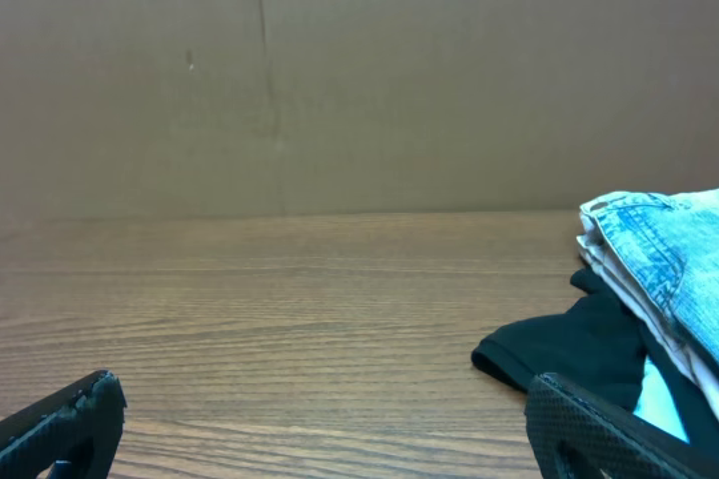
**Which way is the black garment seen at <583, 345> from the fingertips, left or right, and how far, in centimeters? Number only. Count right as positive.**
+20.1

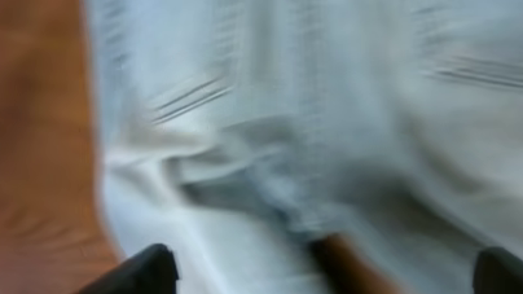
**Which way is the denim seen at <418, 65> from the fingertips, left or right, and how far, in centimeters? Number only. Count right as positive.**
+5.3

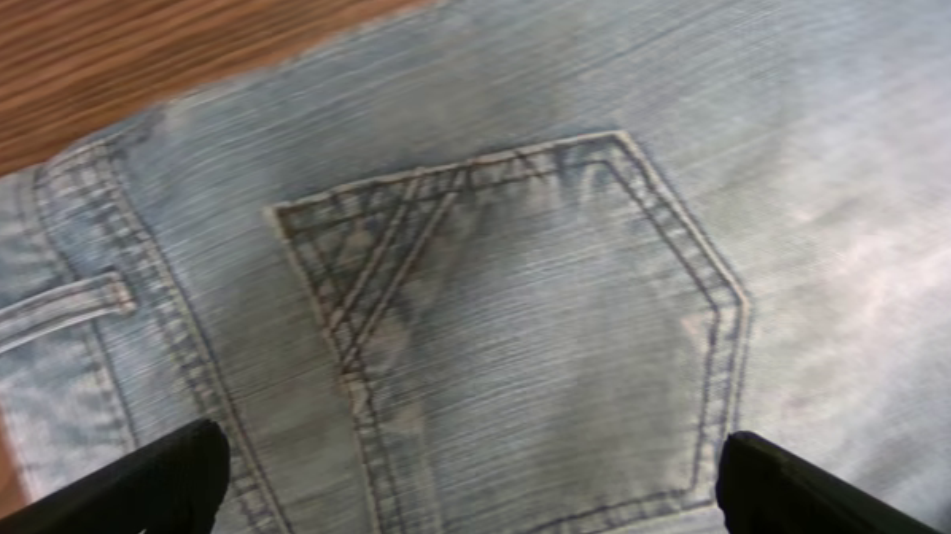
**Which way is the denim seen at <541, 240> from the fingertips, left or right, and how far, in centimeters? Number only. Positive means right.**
+2.1

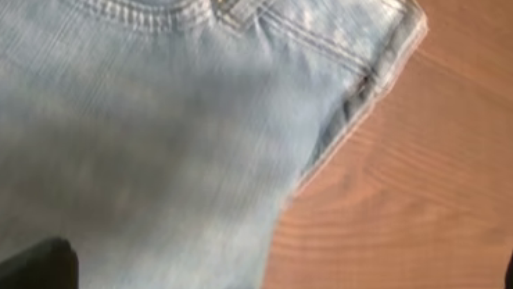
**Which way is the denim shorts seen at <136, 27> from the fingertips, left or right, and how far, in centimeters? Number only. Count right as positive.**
-7.7

